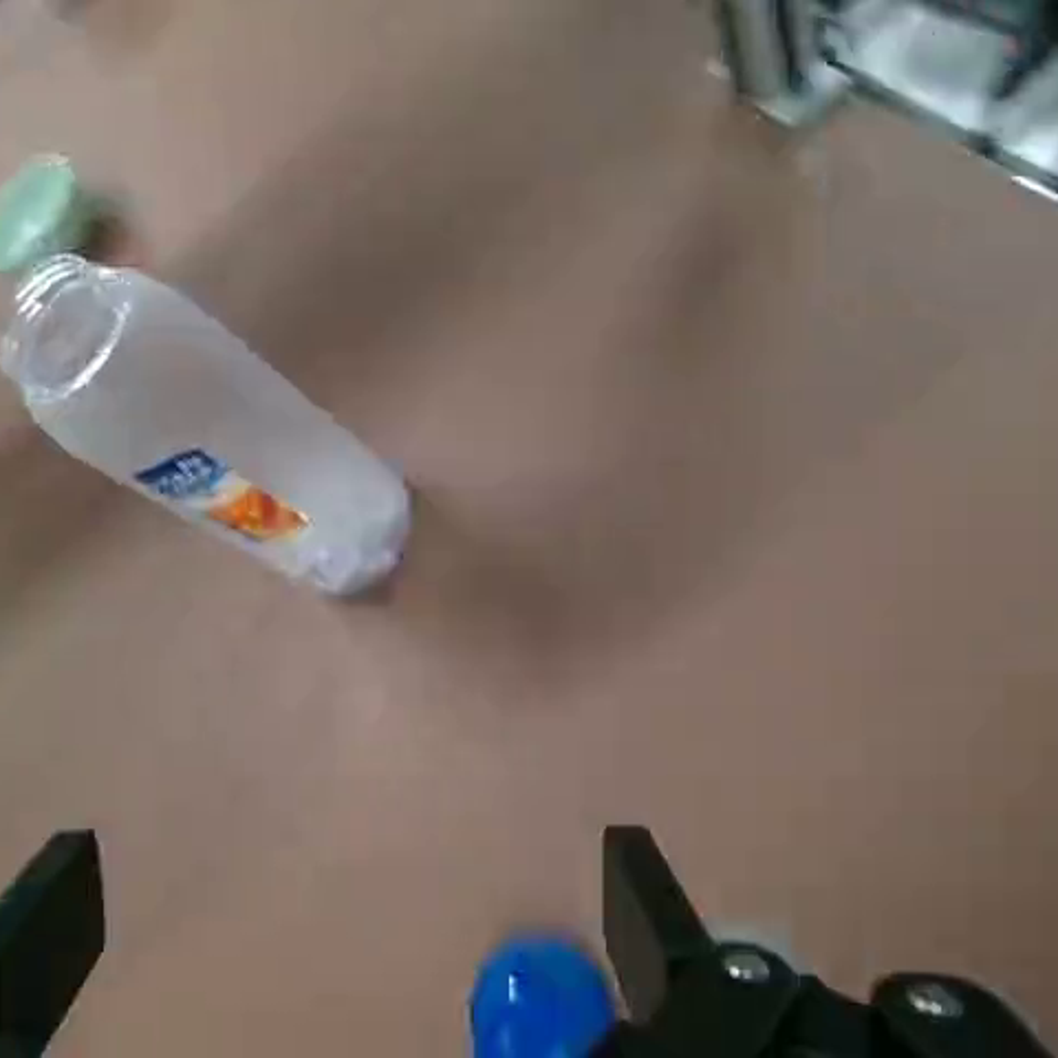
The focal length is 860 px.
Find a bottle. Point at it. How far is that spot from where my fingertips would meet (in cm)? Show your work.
Where the fingertips would meet: pixel (359, 831), depth ~ 15.6 cm
Bottle: pixel (131, 375), depth ~ 35.2 cm
Ahead = object depth - fingertip depth = 35.2 - 15.6 = 19.6 cm
Right of the fingertips ~ -10.5 cm
Down from the fingertips ~ -12.0 cm
Distance = sqrt(ahead**2 + right**2 + down**2) = sqrt(19.6**2 + (-10.5)**2 + (-12.0)**2) = 25.3 cm
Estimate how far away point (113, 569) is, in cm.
62.5
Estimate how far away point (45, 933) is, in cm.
11.8
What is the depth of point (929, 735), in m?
0.34
